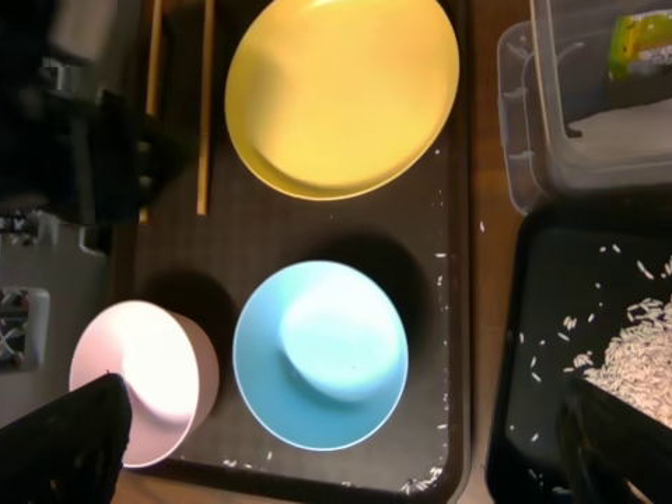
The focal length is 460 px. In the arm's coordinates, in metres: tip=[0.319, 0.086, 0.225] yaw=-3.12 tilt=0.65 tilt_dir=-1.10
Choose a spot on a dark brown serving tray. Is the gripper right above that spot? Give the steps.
Dark brown serving tray: pixel (445, 280)
Spot straight below the gripper: (444, 350)
Error right in the image: about 0.002 m
Error up in the image: about 0.047 m
Image right, in the arm's axes = (cos(yaw), sin(yaw)) = (cos(-3.12), sin(-3.12)) = (-1.000, -0.022)
Image up, in the arm's axes = (-sin(yaw), cos(yaw)) = (0.022, -1.000)
Move = error right * image right + error up * image up = 0.002 * (-1.000, -0.022) + 0.047 * (0.022, -1.000) = (-0.001, -0.047) m
Target = tip + move = (0.319, 0.086) + (-0.001, -0.047) = (0.318, 0.039) m
Length of the move = sqrt((-0.001)^2 + (-0.047)^2) = 0.047 m
Lined up (within 0.02 m)? 0.047 >= 0.02, so no
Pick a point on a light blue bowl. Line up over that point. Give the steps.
Light blue bowl: pixel (319, 349)
Spot straight below the gripper: (444, 350)
Error right in the image: about -0.090 m
Error up in the image: about -0.002 m
Image right, in the arm's axes = (cos(yaw), sin(yaw)) = (cos(-3.12), sin(-3.12)) = (-1.000, -0.022)
Image up, in the arm's axes = (-sin(yaw), cos(yaw)) = (0.022, -1.000)
Move = error right * image right + error up * image up = -0.090 * (-1.000, -0.022) + (-0.002) * (0.022, -1.000) = (0.090, 0.004) m
Target = tip + move = (0.319, 0.086) + (0.090, 0.004) = (0.409, 0.090) m
Length of the move = sqrt(0.090^2 + 0.004^2) = 0.090 m
Lined up before moving (within 0.02 m)? 0.090 >= 0.02, so no
